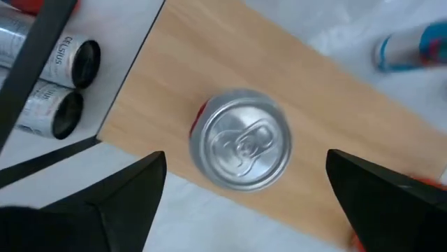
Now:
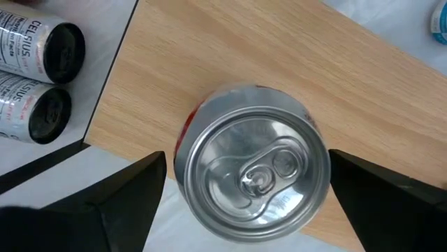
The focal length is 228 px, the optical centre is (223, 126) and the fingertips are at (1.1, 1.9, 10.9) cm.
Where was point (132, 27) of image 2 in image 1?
[145, 47]
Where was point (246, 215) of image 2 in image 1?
[239, 172]
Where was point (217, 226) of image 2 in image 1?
[220, 182]
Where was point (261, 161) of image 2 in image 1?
[248, 134]
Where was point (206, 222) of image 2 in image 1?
[212, 179]
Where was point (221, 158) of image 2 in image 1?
[224, 132]
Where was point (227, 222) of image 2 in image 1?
[226, 178]
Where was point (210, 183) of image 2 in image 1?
[216, 149]
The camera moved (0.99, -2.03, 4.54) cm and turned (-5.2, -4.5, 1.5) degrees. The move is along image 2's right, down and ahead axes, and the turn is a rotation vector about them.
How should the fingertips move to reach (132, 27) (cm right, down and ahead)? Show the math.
Match in image 1: (145, 47)
Lens distortion: small
Corrected for the turn = (145, 47) rotated by (5.2, 4.5, -1.5) degrees = (160, 27)
Disparity in x = 160 - 132 = 28 px
Pixels from centre = 160 - 223 = -63 px
Depth = (focal length * move right - pixels from centre * move ahead) / disparity = (228 * 0.99 - (-63) * 4.54) / 28 = (225.72 - (-286.02)) / 28 = 511.74 / 28 = 18.3 cm
Right of the camera = (x - centre x) * depth / focal length = (132 - 223) * 18.3 / 228 = -7.3 cm
Down from the camera = (y - centre y) * depth / focal length = (27 - 126) * 18.3 / 228 = -7.9 cm
Offset = (right, down, depth) - fingertips = (-7.3, -7.9, 18.3) - (1.1, 1.9, 10.9) = (-8.4, -9.8, 7.4) cm
Between the fingers? no
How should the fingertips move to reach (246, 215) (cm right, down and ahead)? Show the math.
Match in image 1: (239, 172)
Lens distortion: small
Corrected for the turn = (239, 172) rotated by (5.2, 4.5, -1.5) degrees = (258, 150)
Disparity in y = 150 - 215 = -65 px
Pixels from centre = 150 - 126 = 24 px
Depth = (focal length * move down - pixels from centre * move ahead) / disparity = (228 * (-2.03) - 24 * 4.54) / (-65) = (-462.84 - 108.96) / (-65) = -571.8 / (-65) = 8.8 cm
Right of the camera = (x - centre x) * depth / focal length = (246 - 223) * 8.8 / 228 = 0.9 cm
Down from the camera = (y - centre y) * depth / focal length = (215 - 126) * 8.8 / 228 = 3.4 cm
Offset = (right, down, depth) - fingertips = (0.9, 3.4, 8.8) - (1.1, 1.9, 10.9) = (-0.2, 1.5, -2.1) cm
Between the fingers? maybe
